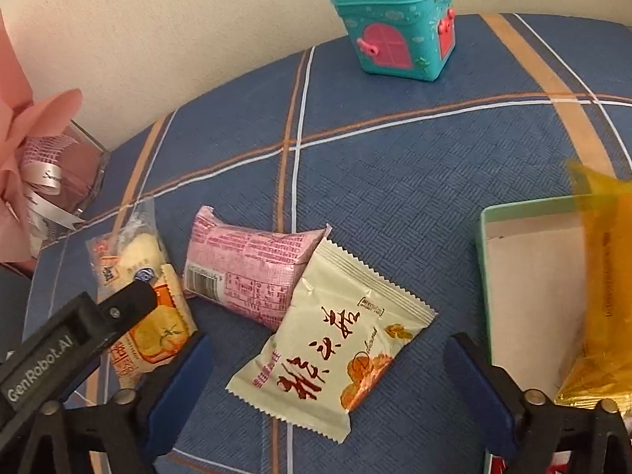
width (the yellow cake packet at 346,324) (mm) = 51
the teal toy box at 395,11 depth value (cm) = 14.8
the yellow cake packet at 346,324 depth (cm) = 13.1
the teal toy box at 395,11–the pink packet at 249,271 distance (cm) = 18.7
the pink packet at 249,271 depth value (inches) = 5.9
